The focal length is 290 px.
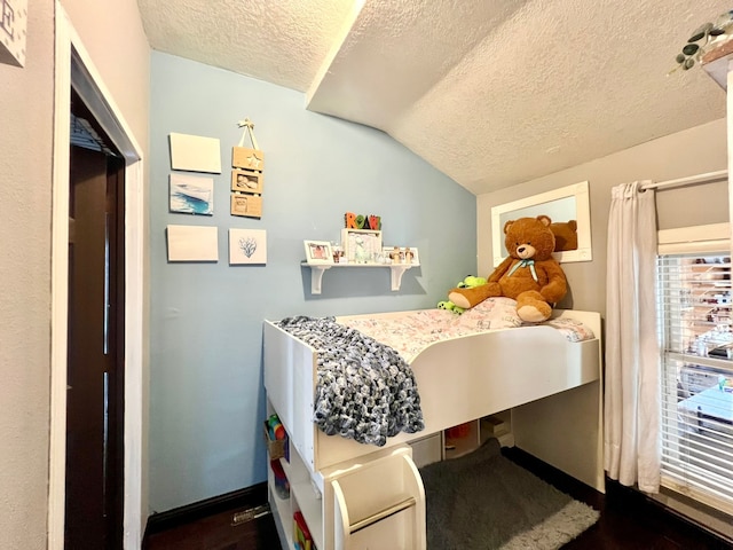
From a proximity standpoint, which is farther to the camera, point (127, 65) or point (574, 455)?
point (574, 455)

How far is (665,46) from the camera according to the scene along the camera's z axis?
1.16 metres

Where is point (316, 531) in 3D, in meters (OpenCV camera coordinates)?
(-0.17, 0.90, 1.03)

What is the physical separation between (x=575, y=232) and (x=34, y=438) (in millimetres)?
2447

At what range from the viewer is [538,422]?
2.07m

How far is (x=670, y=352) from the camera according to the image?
60.1 inches

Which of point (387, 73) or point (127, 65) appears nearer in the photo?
point (127, 65)

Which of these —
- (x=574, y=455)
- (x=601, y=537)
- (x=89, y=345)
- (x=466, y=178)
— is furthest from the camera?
(x=466, y=178)

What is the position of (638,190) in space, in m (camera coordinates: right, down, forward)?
(1.44, -0.45, 1.55)

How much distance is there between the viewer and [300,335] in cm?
130

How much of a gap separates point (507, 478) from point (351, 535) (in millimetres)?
1384

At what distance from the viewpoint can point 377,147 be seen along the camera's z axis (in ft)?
6.85

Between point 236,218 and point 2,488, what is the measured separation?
4.54 ft

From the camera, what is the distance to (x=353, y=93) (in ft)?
5.67

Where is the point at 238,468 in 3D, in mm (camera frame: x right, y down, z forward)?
(-719, 1087, 1651)

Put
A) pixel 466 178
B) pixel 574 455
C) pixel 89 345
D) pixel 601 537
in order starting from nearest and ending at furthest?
pixel 89 345
pixel 601 537
pixel 574 455
pixel 466 178

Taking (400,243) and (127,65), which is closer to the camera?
(127,65)

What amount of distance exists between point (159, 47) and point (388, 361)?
6.28 ft

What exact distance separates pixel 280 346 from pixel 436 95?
162cm

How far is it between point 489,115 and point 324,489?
1961 millimetres

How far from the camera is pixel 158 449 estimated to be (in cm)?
149

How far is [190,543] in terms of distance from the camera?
1400 mm

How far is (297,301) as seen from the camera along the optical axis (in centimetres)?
181
